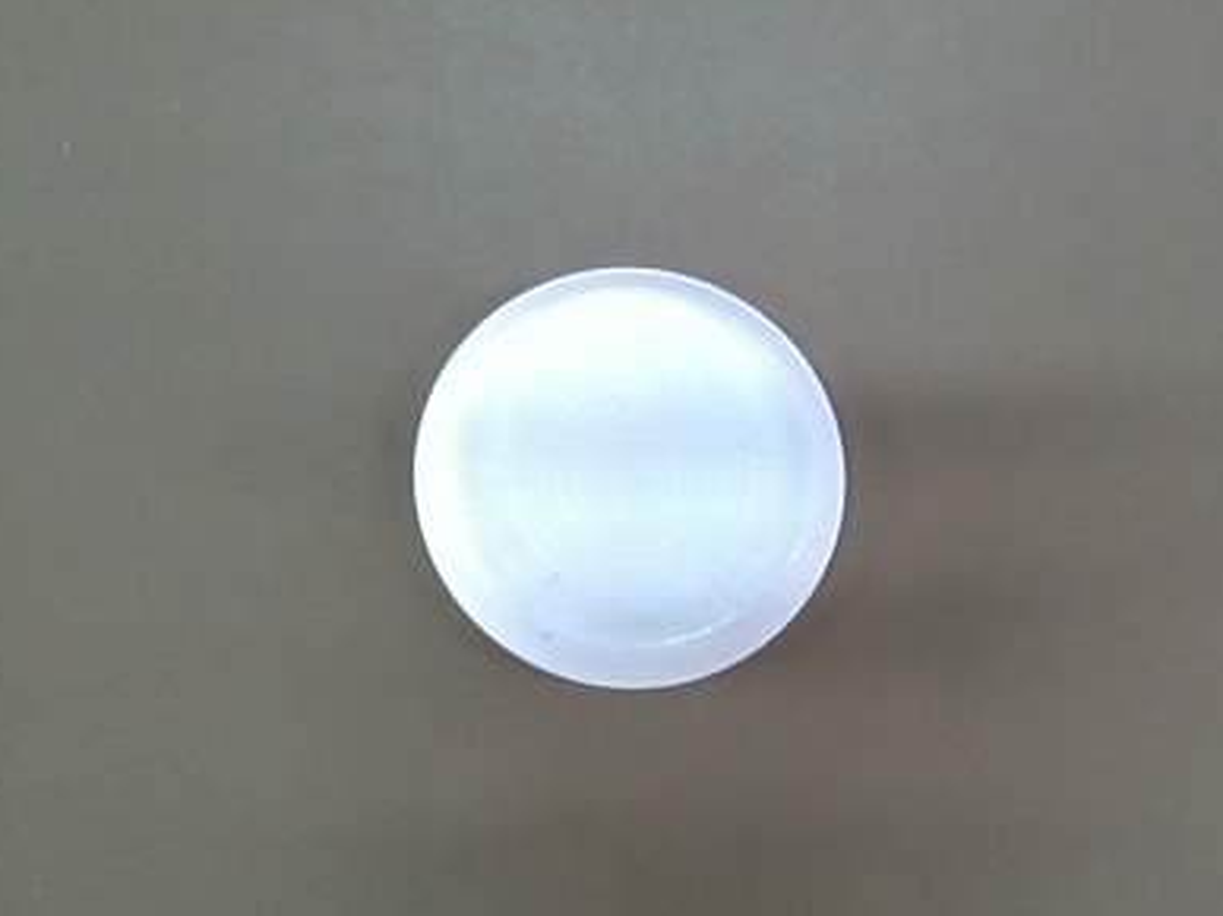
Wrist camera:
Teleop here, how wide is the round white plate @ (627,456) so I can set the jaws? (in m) 0.186
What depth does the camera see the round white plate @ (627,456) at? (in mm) 537
